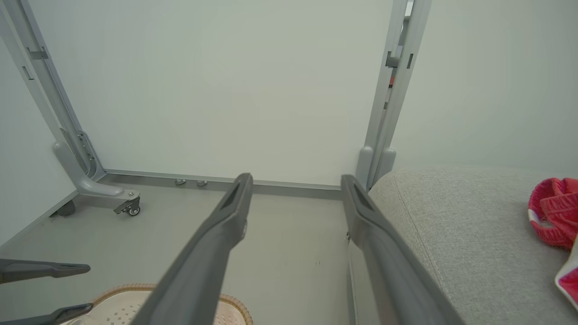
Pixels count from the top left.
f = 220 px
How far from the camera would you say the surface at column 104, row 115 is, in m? 0.697 m.
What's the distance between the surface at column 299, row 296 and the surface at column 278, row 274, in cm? 7.5 cm.
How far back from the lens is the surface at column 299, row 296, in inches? 20.2 in.
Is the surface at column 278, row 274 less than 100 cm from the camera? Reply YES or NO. YES.
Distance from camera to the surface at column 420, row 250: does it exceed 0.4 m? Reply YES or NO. NO.
